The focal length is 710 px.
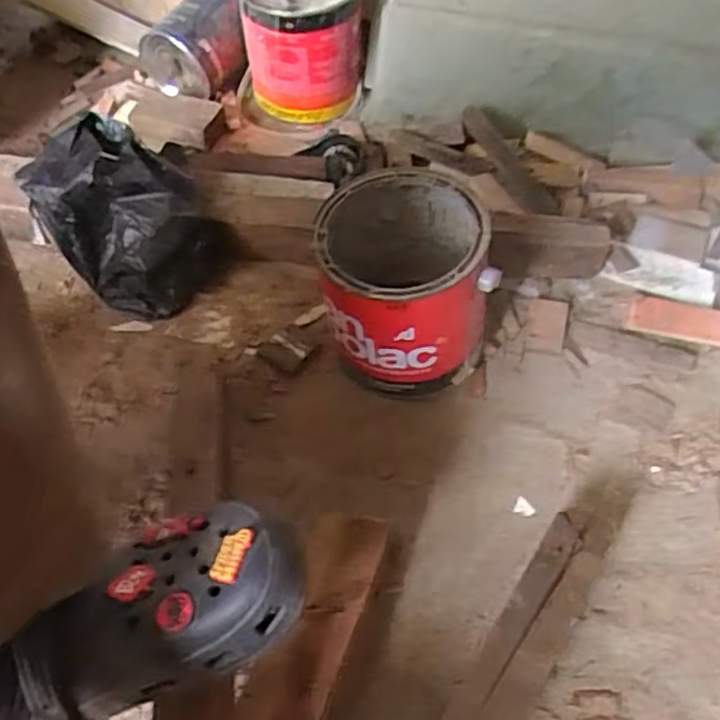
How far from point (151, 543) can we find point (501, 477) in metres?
0.336

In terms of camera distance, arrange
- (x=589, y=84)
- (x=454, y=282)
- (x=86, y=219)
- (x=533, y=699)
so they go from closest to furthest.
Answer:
(x=533, y=699)
(x=454, y=282)
(x=86, y=219)
(x=589, y=84)

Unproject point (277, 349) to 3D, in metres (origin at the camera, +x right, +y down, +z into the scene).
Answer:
(-0.085, -0.011, 0.730)

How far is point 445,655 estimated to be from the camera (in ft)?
1.852

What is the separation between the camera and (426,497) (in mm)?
644

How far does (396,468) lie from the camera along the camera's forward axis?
65.6 cm

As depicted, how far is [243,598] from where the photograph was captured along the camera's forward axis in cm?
40.2

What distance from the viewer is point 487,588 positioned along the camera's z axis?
0.598 meters

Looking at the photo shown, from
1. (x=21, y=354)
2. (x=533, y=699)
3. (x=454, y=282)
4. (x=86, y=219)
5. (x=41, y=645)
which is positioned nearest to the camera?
(x=21, y=354)

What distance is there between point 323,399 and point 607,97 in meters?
0.528

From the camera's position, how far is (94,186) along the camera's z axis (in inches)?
27.34

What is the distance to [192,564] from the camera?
425mm

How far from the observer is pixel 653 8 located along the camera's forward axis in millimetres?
865

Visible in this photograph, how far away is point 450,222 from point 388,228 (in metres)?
0.068

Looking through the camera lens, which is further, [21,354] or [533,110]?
[533,110]

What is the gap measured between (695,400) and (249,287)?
18.84 inches

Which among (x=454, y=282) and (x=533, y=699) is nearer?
(x=533, y=699)

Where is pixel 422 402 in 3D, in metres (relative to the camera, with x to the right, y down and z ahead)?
(0.061, 0.042, 0.695)

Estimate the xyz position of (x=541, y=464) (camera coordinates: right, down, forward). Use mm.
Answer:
(169, 97, 667)

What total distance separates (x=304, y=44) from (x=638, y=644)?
28.90 inches

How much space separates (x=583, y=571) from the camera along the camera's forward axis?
54.8cm

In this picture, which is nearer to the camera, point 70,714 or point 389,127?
point 70,714

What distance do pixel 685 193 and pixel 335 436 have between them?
20.18 inches
